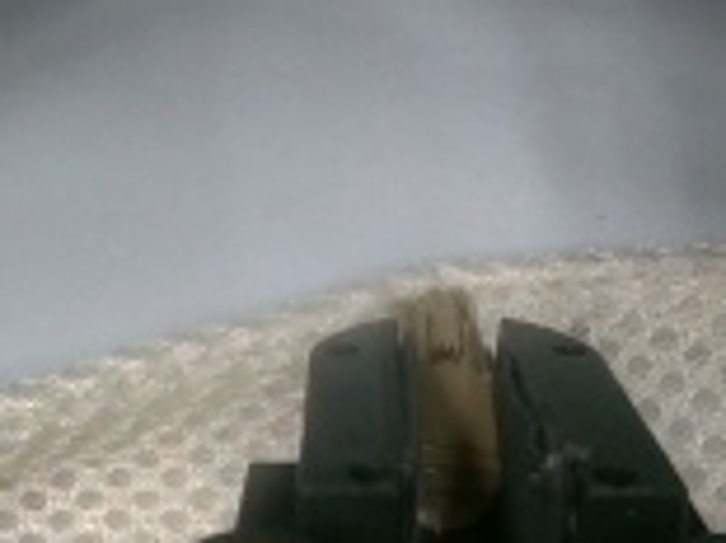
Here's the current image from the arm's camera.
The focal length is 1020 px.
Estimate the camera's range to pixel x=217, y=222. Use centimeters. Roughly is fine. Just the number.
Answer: 13
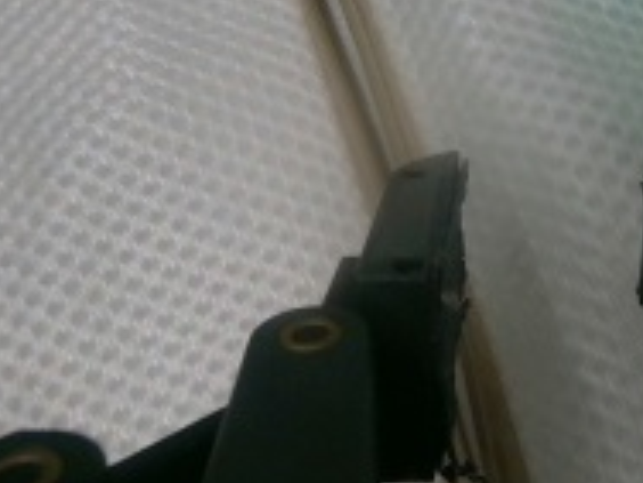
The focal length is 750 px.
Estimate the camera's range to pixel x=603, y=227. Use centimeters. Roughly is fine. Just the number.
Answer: 13
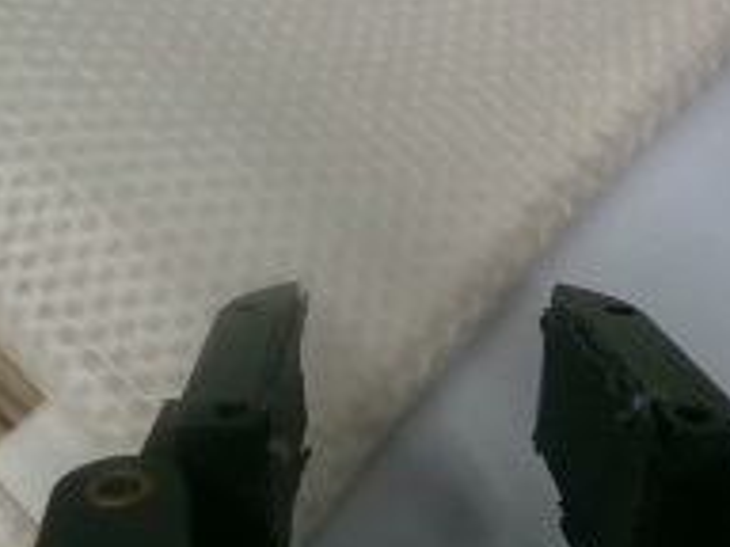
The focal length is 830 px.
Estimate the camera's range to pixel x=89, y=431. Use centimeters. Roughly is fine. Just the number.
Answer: 10
